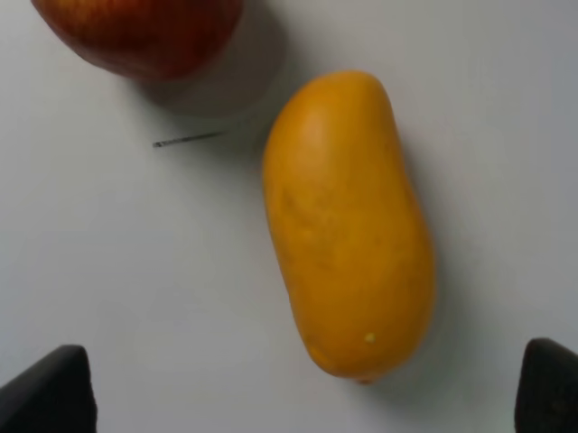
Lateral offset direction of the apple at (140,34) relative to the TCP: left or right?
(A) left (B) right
(A) left
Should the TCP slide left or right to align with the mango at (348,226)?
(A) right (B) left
(A) right
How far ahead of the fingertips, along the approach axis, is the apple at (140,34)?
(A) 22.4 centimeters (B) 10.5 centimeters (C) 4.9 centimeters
(B) 10.5 centimeters
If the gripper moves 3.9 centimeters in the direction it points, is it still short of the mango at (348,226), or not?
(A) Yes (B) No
(A) Yes
